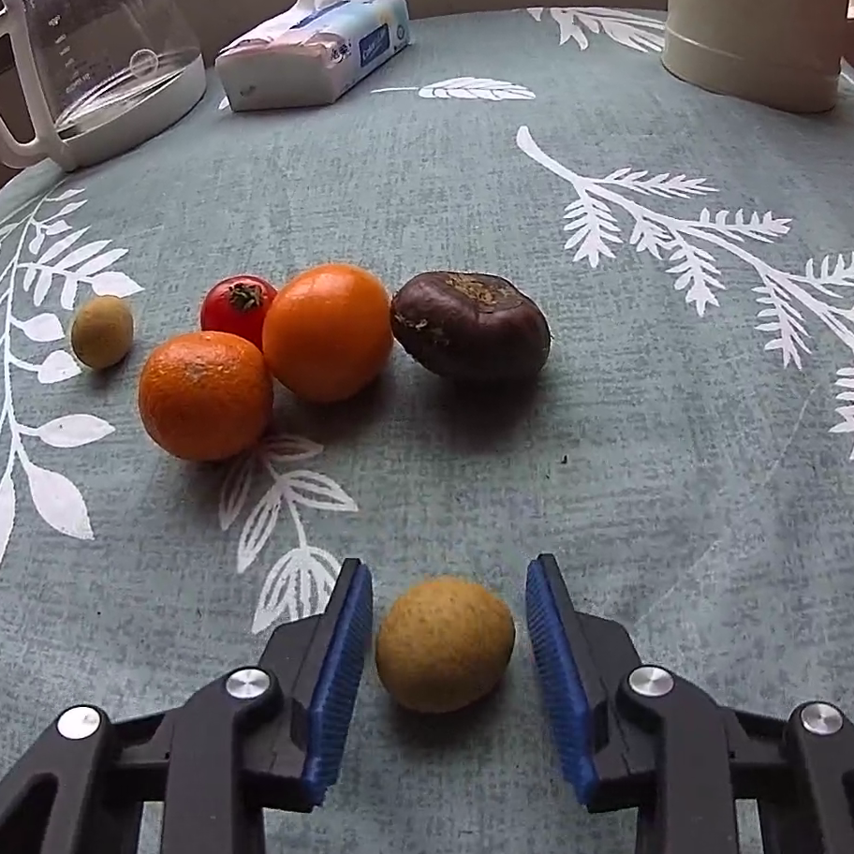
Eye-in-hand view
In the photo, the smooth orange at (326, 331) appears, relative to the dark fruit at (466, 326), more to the left.
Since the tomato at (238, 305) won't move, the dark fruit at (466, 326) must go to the left in the image to meet it.
